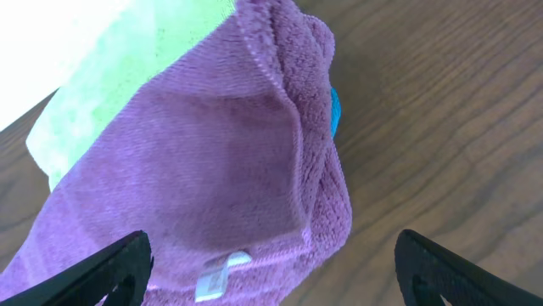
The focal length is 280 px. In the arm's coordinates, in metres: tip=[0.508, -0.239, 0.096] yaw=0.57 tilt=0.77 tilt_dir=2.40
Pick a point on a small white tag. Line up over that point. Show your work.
Small white tag: pixel (212, 283)
Where the gripper would land: (292, 249)
Error right in the picture ≈ -0.039 m
Error up in the picture ≈ -0.017 m
Picture right, in the arm's axes = (cos(yaw), sin(yaw)) = (cos(0.57), sin(0.57)) = (0.842, 0.540)
Picture up, in the arm's axes = (-sin(yaw), cos(yaw)) = (-0.540, 0.842)
Move = error right × picture right + error up × picture up = -0.039 × (0.842, 0.540) + (-0.017) × (-0.540, 0.842) = (-0.024, -0.035) m
Goal = tip + move = (0.508, -0.239) + (-0.024, -0.035) = (0.484, -0.274) m
Distance to move = √((-0.024)² + (-0.035)²) = 0.042 m
Already lined up (within 0.02 m)? 0.042 ≥ 0.02, so no
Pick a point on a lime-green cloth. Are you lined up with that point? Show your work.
Lime-green cloth: pixel (161, 26)
Where the gripper would land: (292, 249)
Error right in the picture ≈ -0.095 m
Error up in the picture ≈ 0.154 m
Picture right, in the arm's axes = (cos(yaw), sin(yaw)) = (cos(0.57), sin(0.57)) = (0.842, 0.540)
Picture up, in the arm's axes = (-sin(yaw), cos(yaw)) = (-0.540, 0.842)
Move = error right × picture right + error up × picture up = -0.095 × (0.842, 0.540) + 0.154 × (-0.540, 0.842) = (-0.163, 0.078) m
Goal = tip + move = (0.508, -0.239) + (-0.163, 0.078) = (0.345, -0.161) m
Distance to move = √((-0.163)² + 0.078²) = 0.181 m
Lined up (within 0.02 m)? 0.181 ≥ 0.02, so no
